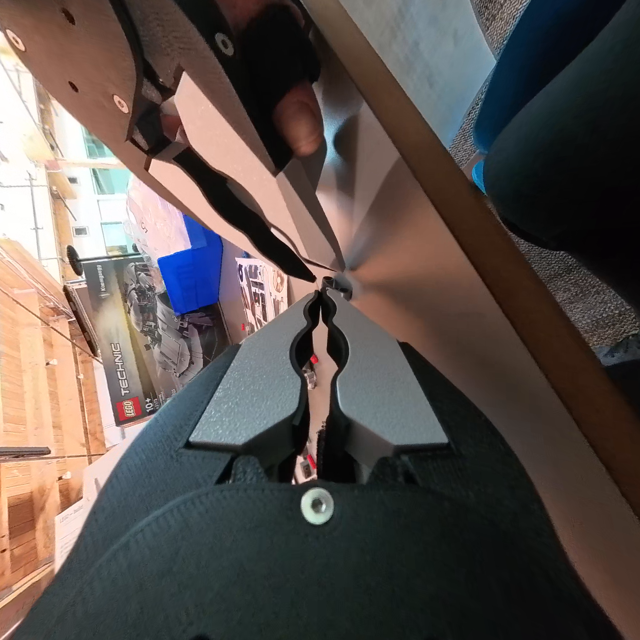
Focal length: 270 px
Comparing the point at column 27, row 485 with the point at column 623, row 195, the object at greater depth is the point at column 27, row 485.
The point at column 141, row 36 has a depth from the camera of eight centimetres.
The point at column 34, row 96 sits four hundred ninety-two centimetres from the camera.
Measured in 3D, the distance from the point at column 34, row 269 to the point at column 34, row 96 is three hundred twenty centimetres.
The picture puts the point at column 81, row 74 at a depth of ten centimetres.
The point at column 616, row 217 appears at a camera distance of twenty-three centimetres.
